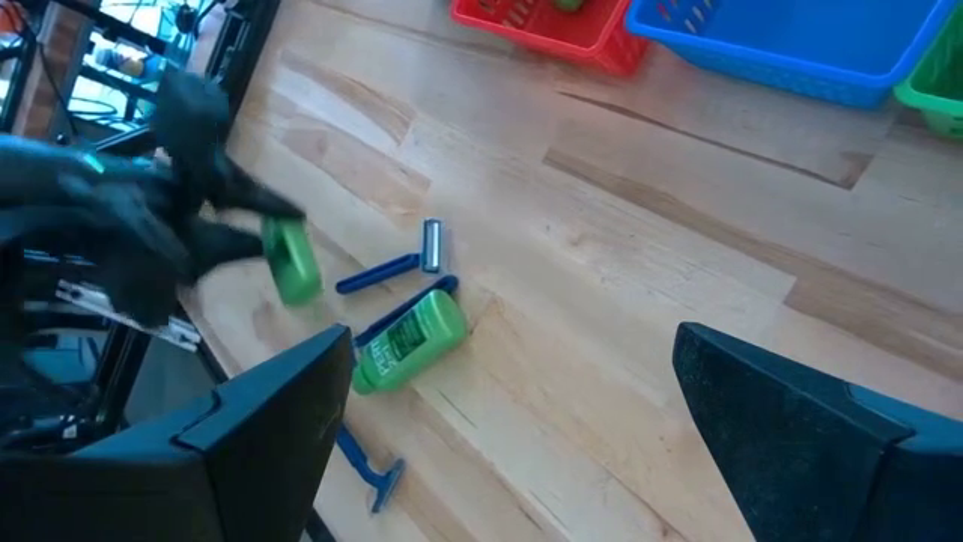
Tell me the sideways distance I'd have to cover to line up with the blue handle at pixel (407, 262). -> Left: 6.3 centimetres.
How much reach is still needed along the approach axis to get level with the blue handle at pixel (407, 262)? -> Roughly 23.7 centimetres.
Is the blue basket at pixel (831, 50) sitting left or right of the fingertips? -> Right.
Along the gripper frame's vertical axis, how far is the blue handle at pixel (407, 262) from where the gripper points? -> Down: 6.3 centimetres.
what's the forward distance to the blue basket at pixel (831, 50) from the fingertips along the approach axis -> Roughly 15.0 centimetres.
